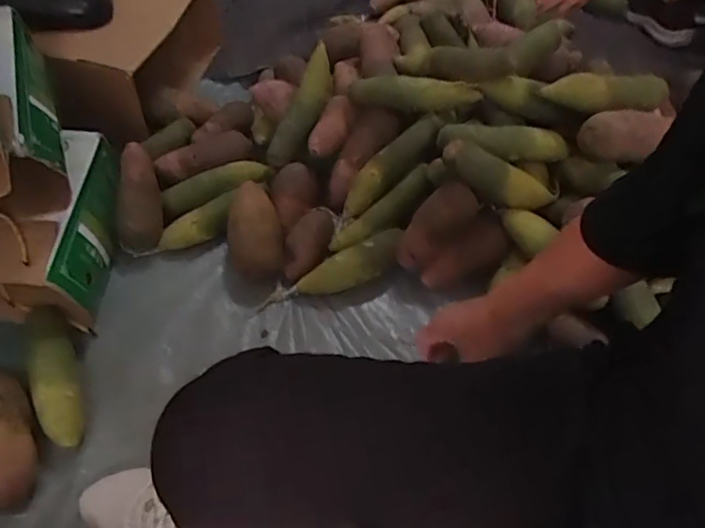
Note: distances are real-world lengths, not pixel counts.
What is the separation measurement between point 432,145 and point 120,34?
0.583m

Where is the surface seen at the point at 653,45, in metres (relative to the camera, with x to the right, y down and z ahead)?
(0.715, -0.520, 1.376)

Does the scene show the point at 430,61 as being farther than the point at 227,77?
No

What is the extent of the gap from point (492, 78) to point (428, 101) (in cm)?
10.9

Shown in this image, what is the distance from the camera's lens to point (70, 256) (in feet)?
2.526

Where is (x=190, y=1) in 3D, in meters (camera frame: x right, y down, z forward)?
(-0.311, -0.504, 1.108)

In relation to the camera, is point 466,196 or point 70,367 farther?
point 466,196

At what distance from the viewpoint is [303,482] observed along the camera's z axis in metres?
0.351

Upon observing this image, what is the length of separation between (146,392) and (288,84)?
58.0 centimetres

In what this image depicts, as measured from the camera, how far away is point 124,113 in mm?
980

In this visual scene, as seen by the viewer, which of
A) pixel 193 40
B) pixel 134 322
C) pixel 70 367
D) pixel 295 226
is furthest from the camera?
pixel 193 40

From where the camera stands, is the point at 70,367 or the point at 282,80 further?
the point at 282,80

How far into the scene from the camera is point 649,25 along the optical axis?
136.6cm

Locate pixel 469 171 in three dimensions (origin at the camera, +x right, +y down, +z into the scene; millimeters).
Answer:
(172, -136, 852)

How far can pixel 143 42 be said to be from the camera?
1041mm

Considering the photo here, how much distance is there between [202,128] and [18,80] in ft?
1.124

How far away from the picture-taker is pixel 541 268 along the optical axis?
0.544m

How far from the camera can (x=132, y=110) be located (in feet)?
3.228

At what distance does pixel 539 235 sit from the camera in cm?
86.8

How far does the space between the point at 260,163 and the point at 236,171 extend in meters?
0.045

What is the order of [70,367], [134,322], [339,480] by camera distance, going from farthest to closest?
1. [134,322]
2. [70,367]
3. [339,480]

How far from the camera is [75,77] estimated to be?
90.6 cm

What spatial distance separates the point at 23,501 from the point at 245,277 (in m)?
0.397
